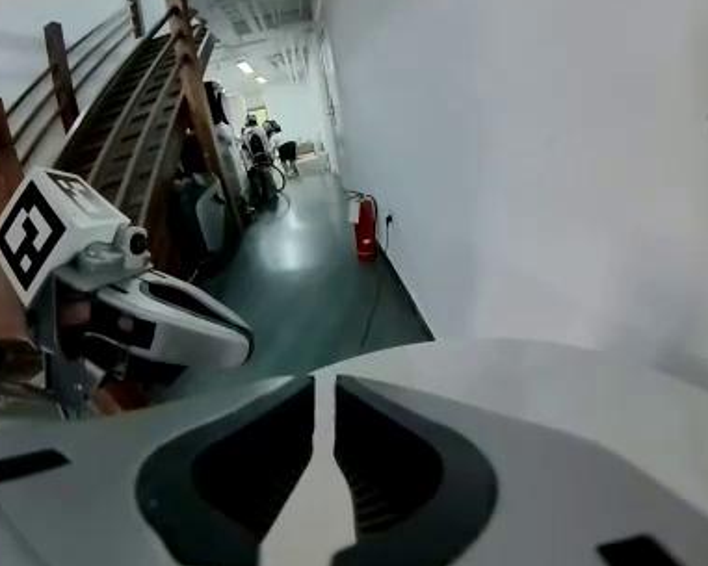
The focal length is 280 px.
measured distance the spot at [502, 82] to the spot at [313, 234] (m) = 2.07
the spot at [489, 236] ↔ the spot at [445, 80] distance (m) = 0.41
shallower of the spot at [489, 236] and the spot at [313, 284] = spot at [489, 236]
